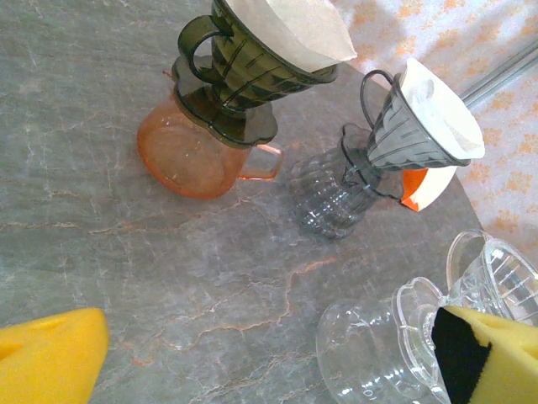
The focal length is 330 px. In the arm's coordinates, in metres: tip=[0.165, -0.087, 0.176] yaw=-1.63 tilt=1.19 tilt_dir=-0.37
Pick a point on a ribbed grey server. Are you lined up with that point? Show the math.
Ribbed grey server: at (329, 200)
Going straight down, the gripper lands at: (110, 390)
Offset right in the image ≈ 0.164 m
Offset up in the image ≈ 0.184 m
Image right, in the arm's axes = (cos(yaw), sin(yaw)) = (cos(-1.63), sin(-1.63)) = (-0.059, -0.998)
Image up, in the arm's axes = (-sin(yaw), cos(yaw)) = (0.998, -0.059)
Move = offset right * image right + offset up * image up = 0.164 * (-0.059, -0.998) + 0.184 * (0.998, -0.059) = (0.174, -0.175) m
Goal = tip + move = (0.165, -0.087) + (0.174, -0.175) = (0.339, -0.262) m
Distance to move = sqrt(0.174^2 + (-0.175)^2) = 0.247 m
Lined up (within 0.02 m)? 0.247 >= 0.02, so no
